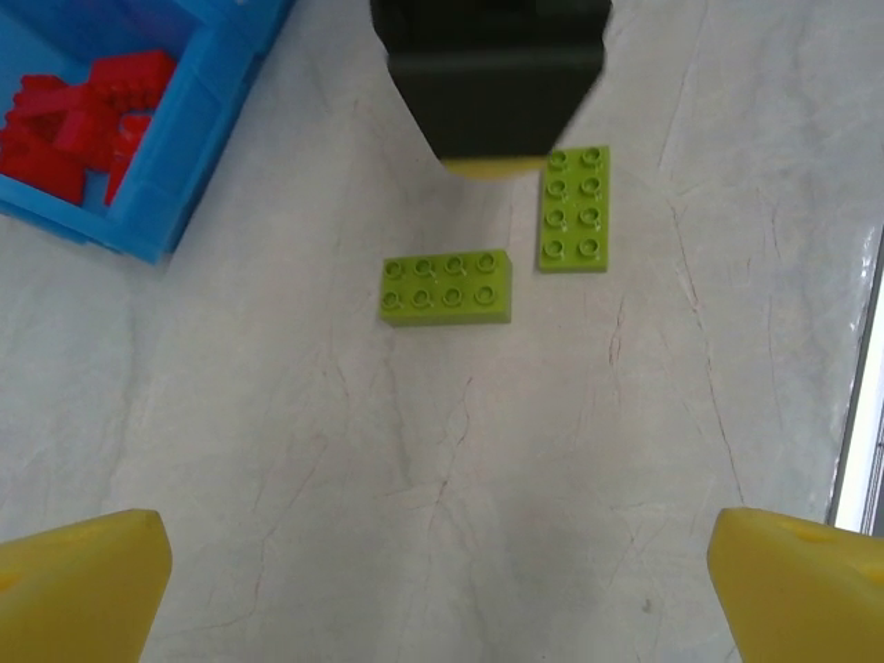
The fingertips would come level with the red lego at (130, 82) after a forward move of 13.3 inches.
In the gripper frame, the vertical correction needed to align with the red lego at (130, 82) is 2.6 inches up.
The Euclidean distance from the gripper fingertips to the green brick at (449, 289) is 6.9 inches.
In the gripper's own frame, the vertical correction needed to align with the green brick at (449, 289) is 0.9 inches down.
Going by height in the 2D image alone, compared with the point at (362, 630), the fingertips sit higher.
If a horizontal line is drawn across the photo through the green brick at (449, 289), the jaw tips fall below it.
